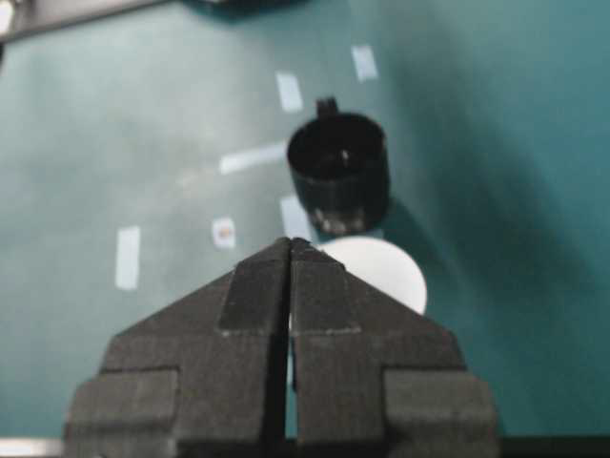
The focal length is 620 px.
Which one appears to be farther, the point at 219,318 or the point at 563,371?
the point at 563,371

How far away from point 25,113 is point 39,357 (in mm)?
305

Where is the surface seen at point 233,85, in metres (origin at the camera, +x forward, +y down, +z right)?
(0.603, -0.149, -0.066)

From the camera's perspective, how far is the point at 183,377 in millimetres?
79

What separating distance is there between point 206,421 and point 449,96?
0.501m

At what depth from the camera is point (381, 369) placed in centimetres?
8.0

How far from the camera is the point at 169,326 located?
0.092 metres

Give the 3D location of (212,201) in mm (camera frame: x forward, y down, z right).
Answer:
(511, -30, -74)

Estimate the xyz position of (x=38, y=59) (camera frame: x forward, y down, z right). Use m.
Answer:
(0.702, -0.203, -0.298)

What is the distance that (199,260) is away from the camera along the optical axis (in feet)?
1.558

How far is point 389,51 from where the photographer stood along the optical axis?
59.1cm

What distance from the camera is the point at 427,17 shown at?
2.012ft

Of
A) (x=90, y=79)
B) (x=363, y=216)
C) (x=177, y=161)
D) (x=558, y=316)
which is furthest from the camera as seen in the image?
(x=90, y=79)

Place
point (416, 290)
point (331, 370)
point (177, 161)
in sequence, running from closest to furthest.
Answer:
point (331, 370) < point (416, 290) < point (177, 161)

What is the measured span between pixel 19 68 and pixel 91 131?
6.87 inches

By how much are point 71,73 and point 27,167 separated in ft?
0.465

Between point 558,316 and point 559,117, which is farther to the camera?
point 559,117

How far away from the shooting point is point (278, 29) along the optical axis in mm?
649

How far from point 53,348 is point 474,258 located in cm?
30.7

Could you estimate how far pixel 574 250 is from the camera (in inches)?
16.51

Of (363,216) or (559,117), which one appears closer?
(363,216)

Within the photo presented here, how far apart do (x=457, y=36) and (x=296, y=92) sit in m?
0.162

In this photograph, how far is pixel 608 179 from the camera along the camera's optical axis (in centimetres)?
45.0
